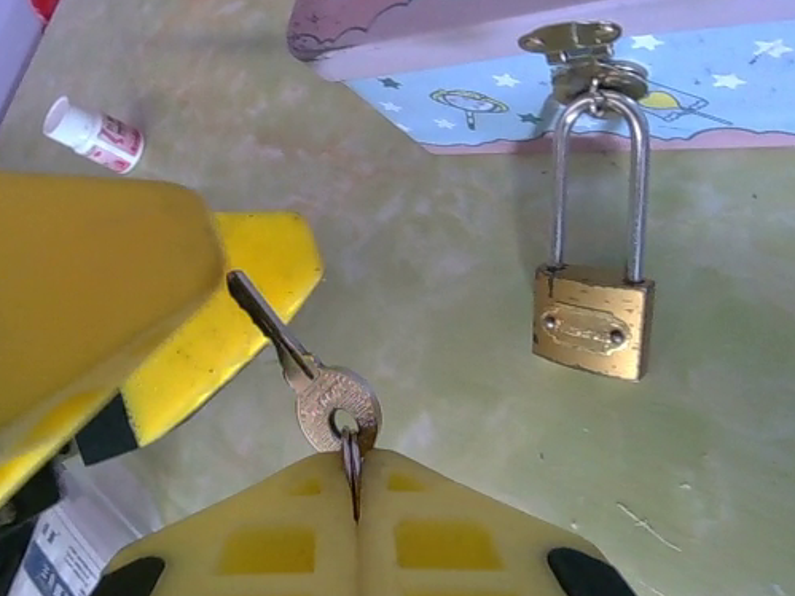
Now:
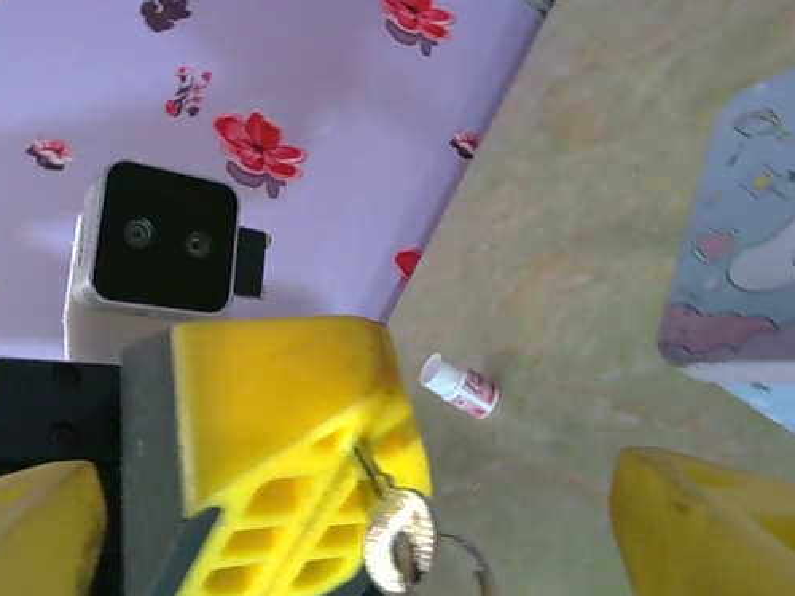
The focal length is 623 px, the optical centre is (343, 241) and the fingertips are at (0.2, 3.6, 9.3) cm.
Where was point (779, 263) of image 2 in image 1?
out of view
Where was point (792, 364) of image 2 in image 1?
[420, 38]
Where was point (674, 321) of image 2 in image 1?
[307, 8]
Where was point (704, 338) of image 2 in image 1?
[336, 23]
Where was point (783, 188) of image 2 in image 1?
out of view
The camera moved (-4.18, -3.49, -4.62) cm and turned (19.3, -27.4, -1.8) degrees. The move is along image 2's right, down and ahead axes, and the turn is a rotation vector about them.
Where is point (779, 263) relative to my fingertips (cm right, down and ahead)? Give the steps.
In image 1: out of view, so can't triangulate
Estimated depth ≈ 20.3 cm
Right of the camera ≈ 14.4 cm
Down from the camera ≈ 0.7 cm
From the fingertips = (right, down, depth) − fingertips = (14.4, 0.7, 20.3) − (0.2, 3.6, 9.3) = (14.2, -2.9, 11.0) cm
Between the fingers? no
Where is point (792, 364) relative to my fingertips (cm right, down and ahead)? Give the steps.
In image 1: (420, 38)
Lens distortion: small
With the camera's turn undone = (420, 38) rotated by (-19.3, 27.4, 1.8) degrees = (762, 249)
Parallax in y = 249 − 364 = -115 px
Pixels from centre = 249 − 241 = 8 px
Depth = (focal length × move down − pixels from centre × move ahead) ÷ parallax = (623 × (-3.49) − 8 × (-4.62)) ÷ (-115) = (-2174.27 − (-36.96)) ÷ (-115) = -2137.31 ÷ (-115) = 18.6 cm
Right of the camera ≈ 13.6 cm
Down from the camera ≈ 3.7 cm
From the fingertips = (right, down, depth) − fingertips = (13.6, 3.7, 18.6) − (0.2, 3.6, 9.3) = (13.4, 0.1, 9.3) cm
Between the fingers? no
